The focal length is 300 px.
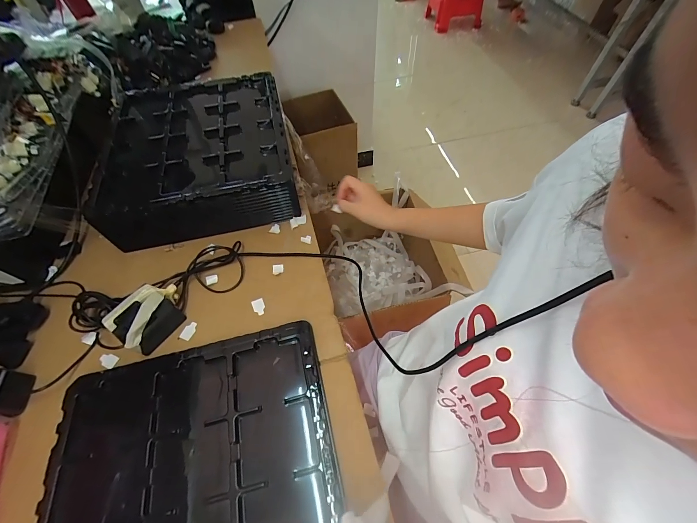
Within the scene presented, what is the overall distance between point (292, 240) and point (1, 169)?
0.413m

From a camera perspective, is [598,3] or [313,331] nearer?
[313,331]

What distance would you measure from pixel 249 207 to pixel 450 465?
0.477 meters

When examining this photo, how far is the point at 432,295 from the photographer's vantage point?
0.821m

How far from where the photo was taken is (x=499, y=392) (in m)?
0.258

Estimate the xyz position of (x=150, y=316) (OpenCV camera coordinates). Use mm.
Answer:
(-279, 78, 429)

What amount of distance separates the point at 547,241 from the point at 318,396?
322mm

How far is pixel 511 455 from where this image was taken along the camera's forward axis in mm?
241

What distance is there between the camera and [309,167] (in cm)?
92.5

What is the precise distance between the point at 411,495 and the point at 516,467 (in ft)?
0.824

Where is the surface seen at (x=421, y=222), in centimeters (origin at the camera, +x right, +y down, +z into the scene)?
(12.9, -7.0, 54.1)

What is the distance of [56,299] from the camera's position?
0.491 metres

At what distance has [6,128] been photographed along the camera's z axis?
0.455 meters

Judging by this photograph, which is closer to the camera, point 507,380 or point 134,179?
point 507,380

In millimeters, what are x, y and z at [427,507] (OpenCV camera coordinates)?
(104, 326, 404)

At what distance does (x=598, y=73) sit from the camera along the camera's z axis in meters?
1.680

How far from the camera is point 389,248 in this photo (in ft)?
3.517

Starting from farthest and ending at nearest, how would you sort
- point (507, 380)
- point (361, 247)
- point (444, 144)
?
point (444, 144) → point (361, 247) → point (507, 380)

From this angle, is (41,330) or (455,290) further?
(455,290)

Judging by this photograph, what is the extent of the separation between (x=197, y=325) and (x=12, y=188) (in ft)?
1.001

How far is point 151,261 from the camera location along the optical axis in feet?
1.803

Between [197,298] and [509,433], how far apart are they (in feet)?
1.515

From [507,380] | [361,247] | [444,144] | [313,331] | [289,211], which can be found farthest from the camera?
[444,144]
